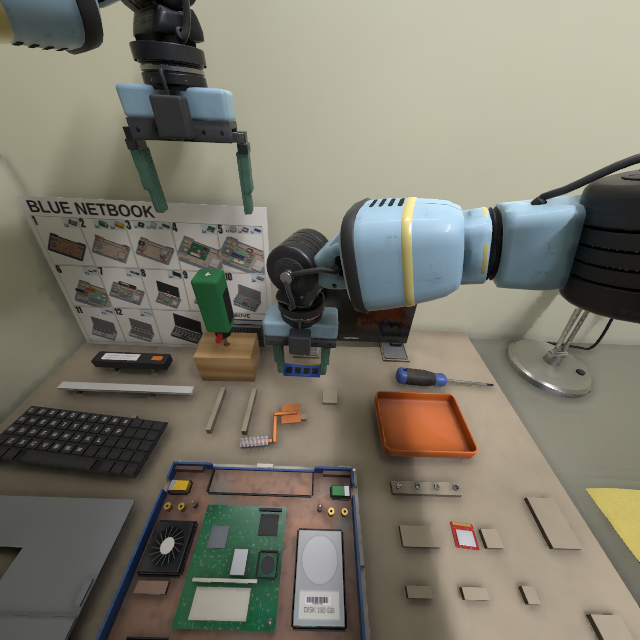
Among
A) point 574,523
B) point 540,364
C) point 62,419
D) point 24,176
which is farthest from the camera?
point 540,364

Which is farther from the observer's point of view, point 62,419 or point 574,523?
point 62,419

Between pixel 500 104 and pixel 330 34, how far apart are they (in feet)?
0.87

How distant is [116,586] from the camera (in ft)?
0.95

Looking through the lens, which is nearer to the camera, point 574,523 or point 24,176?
point 574,523

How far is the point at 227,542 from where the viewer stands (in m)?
0.31

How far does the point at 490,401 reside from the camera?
19.75 inches

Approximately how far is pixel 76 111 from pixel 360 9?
1.447ft

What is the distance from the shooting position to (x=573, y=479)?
41.6cm

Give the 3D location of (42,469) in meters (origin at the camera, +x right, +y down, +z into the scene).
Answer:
(-0.414, 0.223, 0.377)

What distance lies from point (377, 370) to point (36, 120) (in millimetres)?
730

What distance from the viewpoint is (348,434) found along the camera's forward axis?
0.44 meters

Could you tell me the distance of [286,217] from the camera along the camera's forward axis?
0.49m

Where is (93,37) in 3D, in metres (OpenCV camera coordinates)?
(-0.178, -0.222, 0.199)

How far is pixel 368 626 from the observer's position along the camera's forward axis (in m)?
0.27

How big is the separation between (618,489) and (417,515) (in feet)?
1.14

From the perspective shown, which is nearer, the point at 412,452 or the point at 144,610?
the point at 144,610

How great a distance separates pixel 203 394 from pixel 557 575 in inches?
22.54

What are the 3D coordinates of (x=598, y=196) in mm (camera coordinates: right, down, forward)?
(189, -84, 172)

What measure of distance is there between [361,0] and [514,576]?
74.0 cm

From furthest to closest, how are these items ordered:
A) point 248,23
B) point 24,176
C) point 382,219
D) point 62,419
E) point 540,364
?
point 540,364
point 24,176
point 62,419
point 248,23
point 382,219

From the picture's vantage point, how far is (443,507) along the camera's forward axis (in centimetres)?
36.2

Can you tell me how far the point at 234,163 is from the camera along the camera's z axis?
0.43 metres
